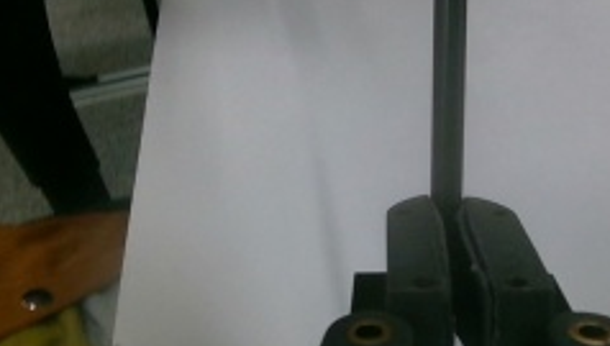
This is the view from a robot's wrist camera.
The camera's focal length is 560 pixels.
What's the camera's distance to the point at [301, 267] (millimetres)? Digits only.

244

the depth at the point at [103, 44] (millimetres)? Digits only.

1604

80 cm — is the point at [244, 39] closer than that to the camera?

yes

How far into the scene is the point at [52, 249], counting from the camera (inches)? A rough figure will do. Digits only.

15

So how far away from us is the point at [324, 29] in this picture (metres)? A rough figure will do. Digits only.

0.35

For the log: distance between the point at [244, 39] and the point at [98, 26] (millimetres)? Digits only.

1443

